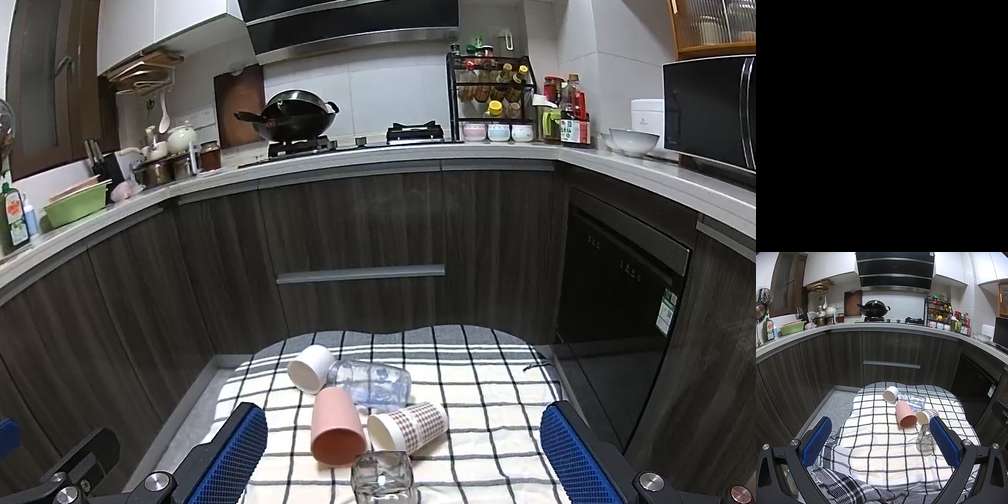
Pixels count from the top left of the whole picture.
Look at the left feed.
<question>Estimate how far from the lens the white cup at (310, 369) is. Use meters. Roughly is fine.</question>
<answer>about 0.56 m</answer>
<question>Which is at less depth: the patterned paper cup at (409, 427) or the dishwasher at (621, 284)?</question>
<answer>the patterned paper cup</answer>
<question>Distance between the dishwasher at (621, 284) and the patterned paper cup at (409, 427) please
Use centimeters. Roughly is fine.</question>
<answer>about 62 cm</answer>
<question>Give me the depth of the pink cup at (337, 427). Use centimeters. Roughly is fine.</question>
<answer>about 42 cm</answer>
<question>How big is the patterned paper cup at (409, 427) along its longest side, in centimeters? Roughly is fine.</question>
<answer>about 11 cm</answer>
